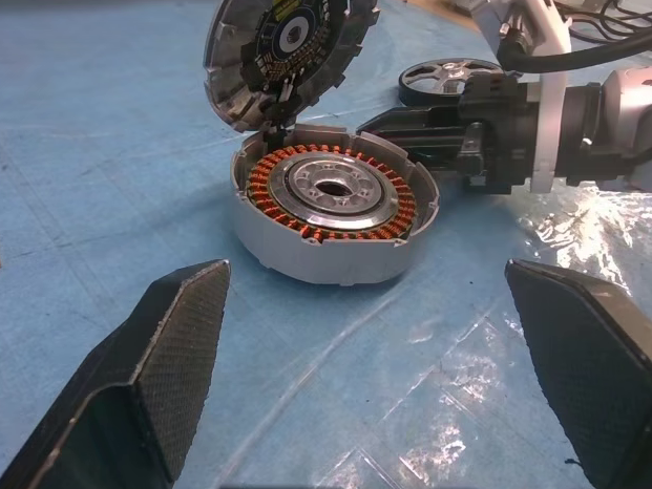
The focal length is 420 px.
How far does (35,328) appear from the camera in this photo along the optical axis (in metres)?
0.140

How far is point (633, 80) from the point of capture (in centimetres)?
18.5

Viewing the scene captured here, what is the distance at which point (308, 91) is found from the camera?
0.200m

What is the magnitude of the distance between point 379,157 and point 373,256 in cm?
7.0

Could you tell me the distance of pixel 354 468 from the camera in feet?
0.402

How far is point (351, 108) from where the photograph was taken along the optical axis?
0.303 metres

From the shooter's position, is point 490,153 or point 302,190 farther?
point 490,153

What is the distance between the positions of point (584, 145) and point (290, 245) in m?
0.149

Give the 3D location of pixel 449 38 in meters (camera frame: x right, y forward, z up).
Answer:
(0.142, 0.473, 0.237)

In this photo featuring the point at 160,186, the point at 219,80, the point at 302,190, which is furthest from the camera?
the point at 160,186

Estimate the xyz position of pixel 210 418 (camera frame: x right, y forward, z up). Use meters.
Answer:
(-0.036, 0.127, -0.054)

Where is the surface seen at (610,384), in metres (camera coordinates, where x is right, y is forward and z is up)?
(0.046, 0.066, -0.023)

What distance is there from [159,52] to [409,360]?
1.005 feet

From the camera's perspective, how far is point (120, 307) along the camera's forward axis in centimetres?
15.1

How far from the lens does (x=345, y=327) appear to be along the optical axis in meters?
0.159

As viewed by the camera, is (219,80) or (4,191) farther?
(4,191)

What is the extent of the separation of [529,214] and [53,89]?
0.304 meters

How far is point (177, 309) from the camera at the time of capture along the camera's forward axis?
0.239 ft

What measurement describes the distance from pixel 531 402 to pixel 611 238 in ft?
0.464

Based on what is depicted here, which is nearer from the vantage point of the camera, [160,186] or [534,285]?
[534,285]

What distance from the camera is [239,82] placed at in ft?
0.544

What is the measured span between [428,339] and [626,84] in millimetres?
145

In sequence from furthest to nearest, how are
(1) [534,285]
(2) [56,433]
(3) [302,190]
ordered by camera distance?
(3) [302,190]
(1) [534,285]
(2) [56,433]
